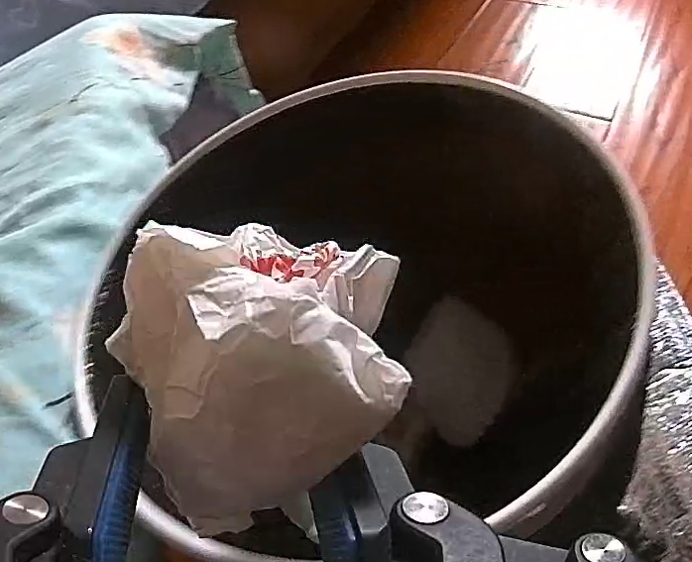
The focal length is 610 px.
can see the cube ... no
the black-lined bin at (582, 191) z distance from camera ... 21.1 centimetres
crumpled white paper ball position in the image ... (255, 360)
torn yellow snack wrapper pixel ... no torn yellow snack wrapper in view
